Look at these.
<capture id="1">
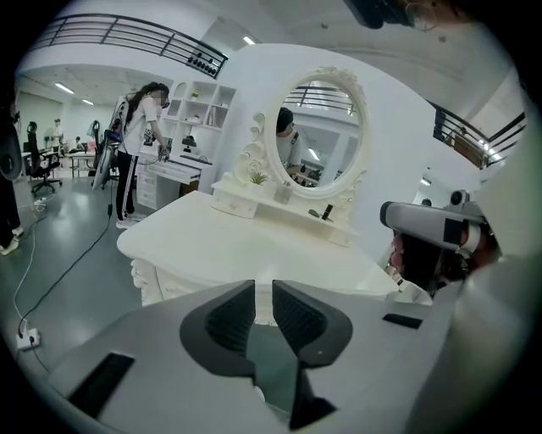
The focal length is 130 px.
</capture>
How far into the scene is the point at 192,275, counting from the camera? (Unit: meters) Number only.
0.203

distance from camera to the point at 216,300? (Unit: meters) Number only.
0.075

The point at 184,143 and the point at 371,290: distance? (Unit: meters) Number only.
3.238

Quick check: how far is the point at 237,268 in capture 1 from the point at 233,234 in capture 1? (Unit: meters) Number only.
0.130

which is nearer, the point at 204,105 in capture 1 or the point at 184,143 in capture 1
point at 204,105 in capture 1

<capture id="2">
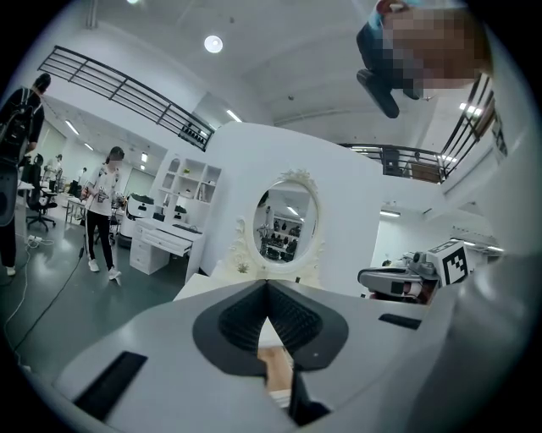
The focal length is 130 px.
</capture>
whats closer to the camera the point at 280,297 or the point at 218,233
point at 280,297

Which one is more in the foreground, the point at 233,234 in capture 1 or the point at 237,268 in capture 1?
point at 237,268 in capture 1

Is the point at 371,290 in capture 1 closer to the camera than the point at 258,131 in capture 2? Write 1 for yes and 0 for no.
1

